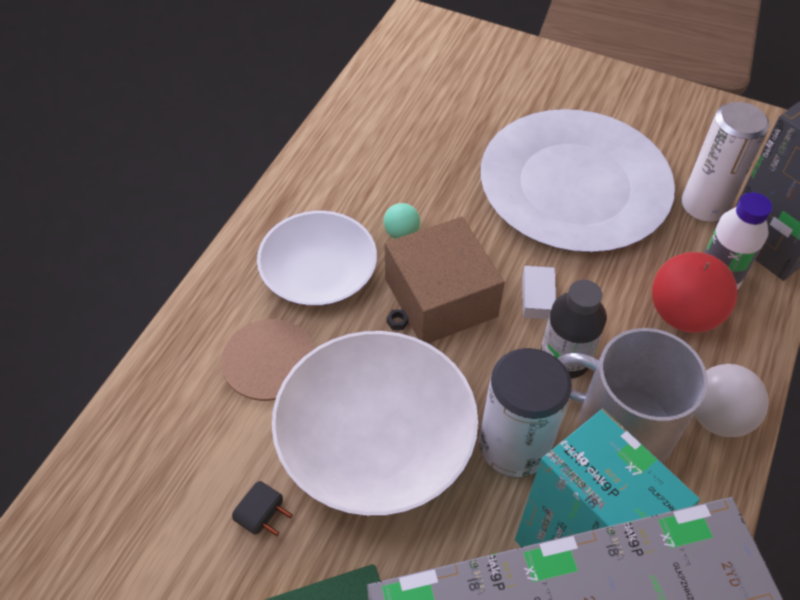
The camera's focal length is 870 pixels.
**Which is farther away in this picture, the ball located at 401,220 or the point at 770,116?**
The point at 770,116

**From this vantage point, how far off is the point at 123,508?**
0.769 m

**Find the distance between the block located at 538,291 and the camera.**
0.888 m

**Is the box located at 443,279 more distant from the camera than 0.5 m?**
Yep

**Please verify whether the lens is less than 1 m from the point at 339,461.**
Yep

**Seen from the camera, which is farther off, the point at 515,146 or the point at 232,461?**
The point at 515,146

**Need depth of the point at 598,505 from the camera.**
0.601 m

